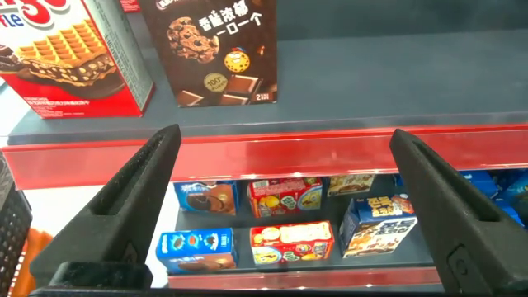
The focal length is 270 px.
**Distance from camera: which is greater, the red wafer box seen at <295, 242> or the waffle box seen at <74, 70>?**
red wafer box

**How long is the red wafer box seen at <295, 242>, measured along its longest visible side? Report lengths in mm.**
139

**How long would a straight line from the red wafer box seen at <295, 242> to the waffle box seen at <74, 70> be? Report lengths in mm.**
383

